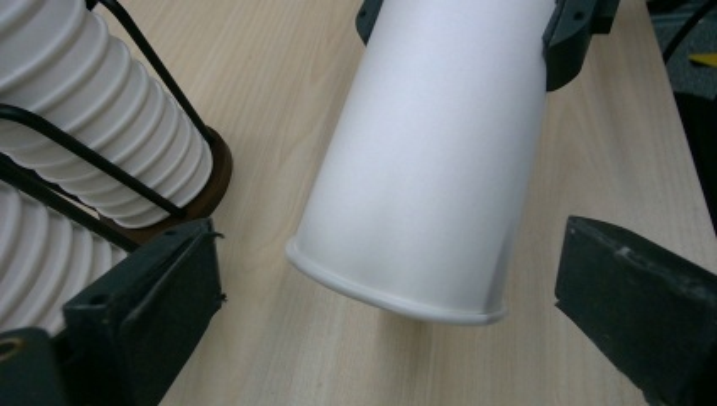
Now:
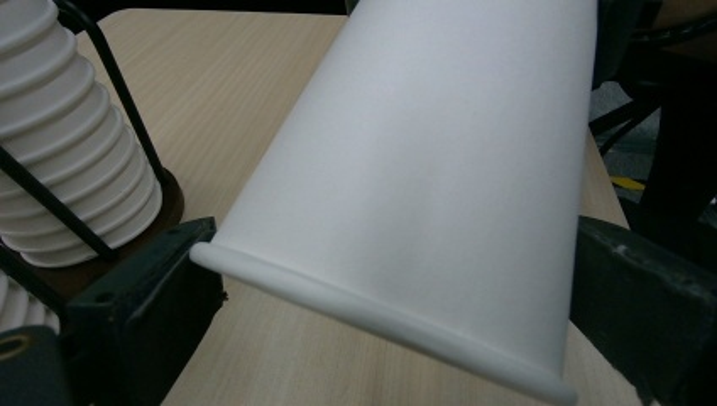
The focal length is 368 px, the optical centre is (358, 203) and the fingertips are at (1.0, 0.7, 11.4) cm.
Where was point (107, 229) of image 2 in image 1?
[173, 191]
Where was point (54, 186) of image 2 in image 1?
[123, 164]
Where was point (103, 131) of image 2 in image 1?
[150, 106]
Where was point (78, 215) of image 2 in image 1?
[147, 184]
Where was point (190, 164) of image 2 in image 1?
[231, 118]
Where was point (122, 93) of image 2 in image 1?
[155, 63]
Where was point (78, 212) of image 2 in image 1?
[147, 181]
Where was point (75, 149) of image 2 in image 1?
[130, 129]
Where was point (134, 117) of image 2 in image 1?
[172, 86]
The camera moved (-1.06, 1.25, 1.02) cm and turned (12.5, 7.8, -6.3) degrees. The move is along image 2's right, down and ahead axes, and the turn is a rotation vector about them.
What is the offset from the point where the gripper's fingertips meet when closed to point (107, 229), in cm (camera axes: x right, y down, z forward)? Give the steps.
In image 1: (173, 191)
Lens distortion: small
Without the rotation = (173, 191) rotated by (-12.5, -7.8, 6.3) degrees = (101, 249)
Disparity in y = 249 − 229 = 20 px
Pixels from centre = 249 − 203 = 46 px
Depth = (focal length × move down − pixels from centre × move ahead) / disparity = (368 × 1.25 − 46 × 1.02) / 20 = (460 − 46.92) / 20 = 413.08 / 20 = 20.7 cm
Right of the camera ≈ -14.3 cm
Down from the camera ≈ 1.5 cm
Offset = (right, down, depth) − fingertips = (-14.3, 1.5, 20.7) − (1.0, 0.7, 11.4) = (-15.3, 0.8, 9.3) cm
Between the fingers? no
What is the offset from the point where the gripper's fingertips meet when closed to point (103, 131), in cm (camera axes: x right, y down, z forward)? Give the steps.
In image 1: (150, 106)
Lens distortion: small
Without the rotation = (150, 106) rotated by (-12.5, -7.8, 6.3) degrees = (97, 158)
Disparity in y = 158 − 131 = 27 px
Pixels from centre = 158 − 203 = -45 px
Depth = (focal length × move down − pixels from centre × move ahead) / disparity = (368 × 1.25 − (-45) × 1.02) / 27 = (460 − (-45.9)) / 27 = 505.9 / 27 = 18.7 cm
Right of the camera = (x − centre x) × depth / focal length = (103 − 358) × 18.7 / 368 = -13.0 cm
Down from the camera = (y − centre y) × depth / focal length = (131 − 203) × 18.7 / 368 = -3.7 cm
Offset = (right, down, depth) − fingertips = (-13.0, -3.7, 18.7) − (1.0, 0.7, 11.4) = (-14.0, -4.4, 7.3) cm
Between the fingers? no
